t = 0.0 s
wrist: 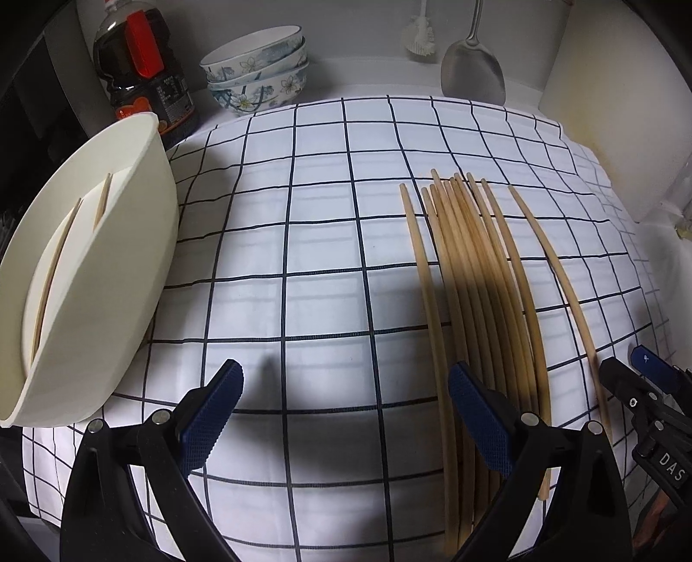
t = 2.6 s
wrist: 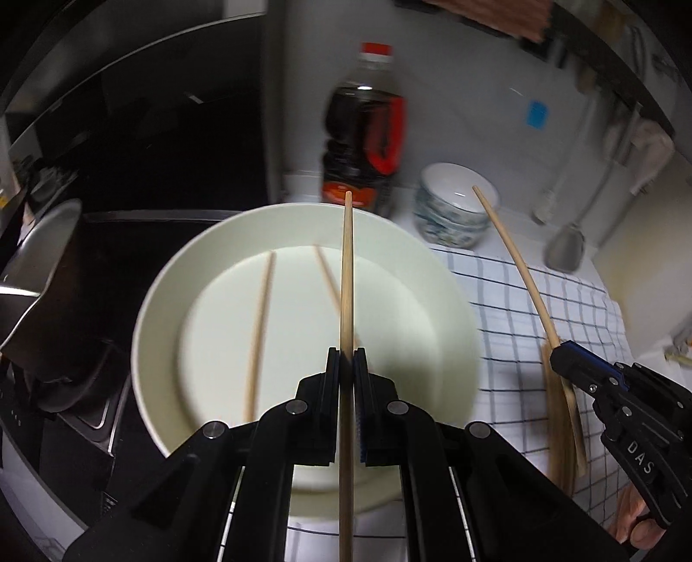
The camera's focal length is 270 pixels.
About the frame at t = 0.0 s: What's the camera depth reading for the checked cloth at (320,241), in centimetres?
The checked cloth at (320,241) sits about 16.7 centimeters away.
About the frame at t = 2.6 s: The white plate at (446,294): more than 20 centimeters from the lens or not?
yes
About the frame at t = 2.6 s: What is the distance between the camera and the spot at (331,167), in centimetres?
The depth is 29.9 centimeters.
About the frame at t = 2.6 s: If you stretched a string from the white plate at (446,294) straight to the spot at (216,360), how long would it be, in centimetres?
I get 22.9 centimeters.
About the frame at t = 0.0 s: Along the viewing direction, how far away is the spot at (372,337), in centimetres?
Depth: 13.9 centimeters.
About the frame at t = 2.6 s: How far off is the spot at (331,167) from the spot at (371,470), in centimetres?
They're about 32.1 centimeters apart.
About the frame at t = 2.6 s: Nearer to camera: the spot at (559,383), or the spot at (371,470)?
That's the spot at (371,470).
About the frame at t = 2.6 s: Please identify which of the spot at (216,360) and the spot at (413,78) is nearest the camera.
Looks like the spot at (216,360).
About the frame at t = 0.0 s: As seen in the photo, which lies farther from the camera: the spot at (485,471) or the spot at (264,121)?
The spot at (264,121) is the farther one.
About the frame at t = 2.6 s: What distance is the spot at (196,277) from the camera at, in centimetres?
It's 25.0 centimeters away.
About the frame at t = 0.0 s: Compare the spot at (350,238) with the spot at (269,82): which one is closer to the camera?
The spot at (350,238) is the nearer one.
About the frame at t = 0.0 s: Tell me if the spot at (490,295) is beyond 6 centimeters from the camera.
yes
